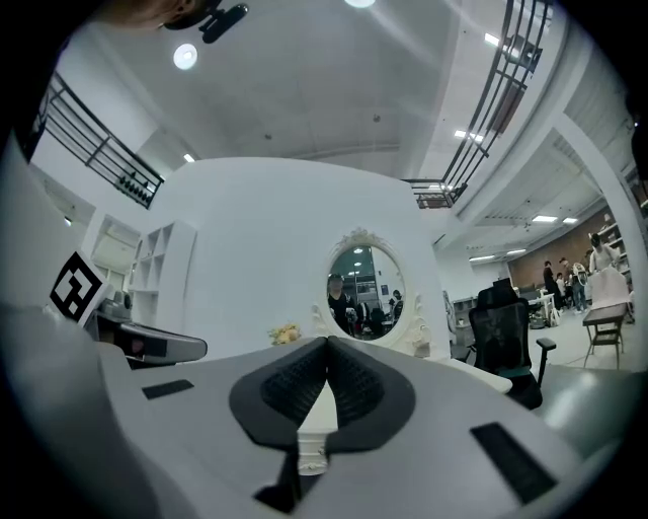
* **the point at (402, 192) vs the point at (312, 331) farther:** the point at (402, 192)
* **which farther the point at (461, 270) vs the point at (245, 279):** the point at (461, 270)
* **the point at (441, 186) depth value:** 307.2 cm
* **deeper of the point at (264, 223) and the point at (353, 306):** the point at (264, 223)
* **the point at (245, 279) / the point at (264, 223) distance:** 44.5 cm
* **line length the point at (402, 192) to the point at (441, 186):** 325.7 cm
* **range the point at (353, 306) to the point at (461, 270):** 466.6 cm
